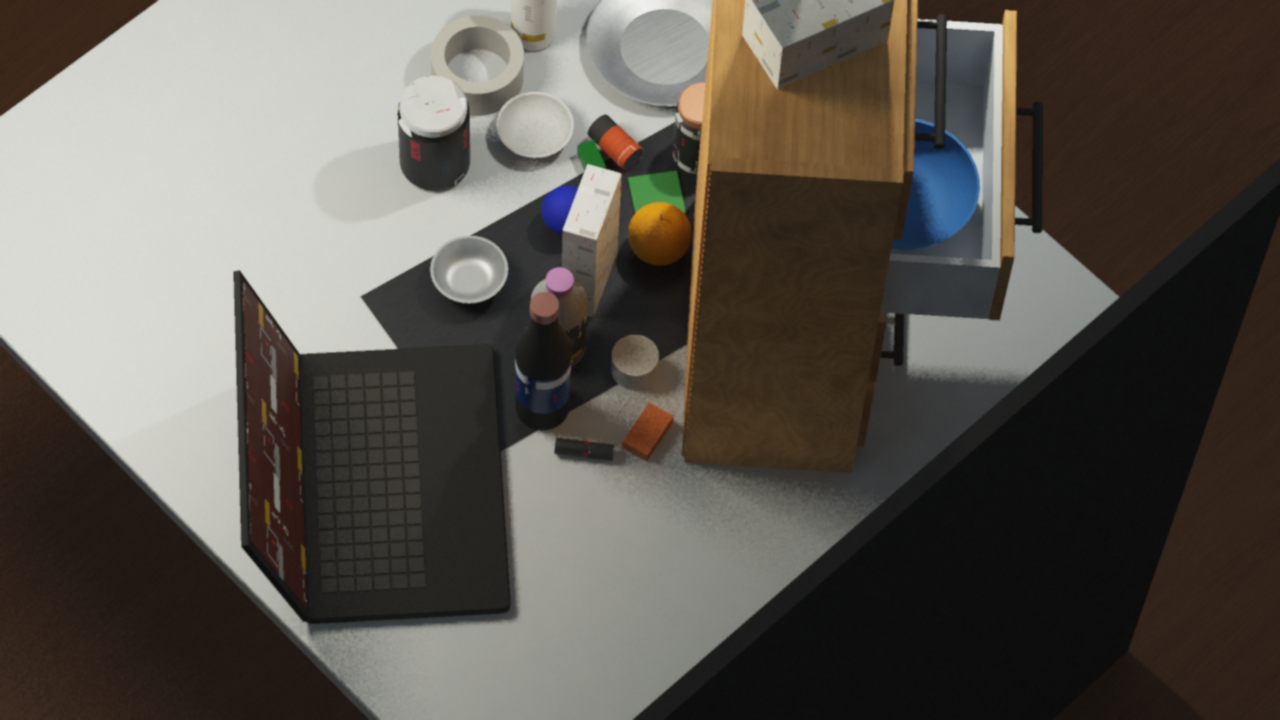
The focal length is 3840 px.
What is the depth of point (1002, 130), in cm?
392.0
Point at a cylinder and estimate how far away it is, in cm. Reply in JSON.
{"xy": [634, 362], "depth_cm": 423.4}
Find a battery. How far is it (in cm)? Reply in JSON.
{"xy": [615, 142], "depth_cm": 437.1}
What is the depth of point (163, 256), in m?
4.320
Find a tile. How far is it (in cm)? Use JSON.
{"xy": [656, 190], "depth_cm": 437.5}
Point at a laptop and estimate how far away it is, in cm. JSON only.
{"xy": [369, 475], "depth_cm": 418.2}
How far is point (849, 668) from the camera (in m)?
3.963
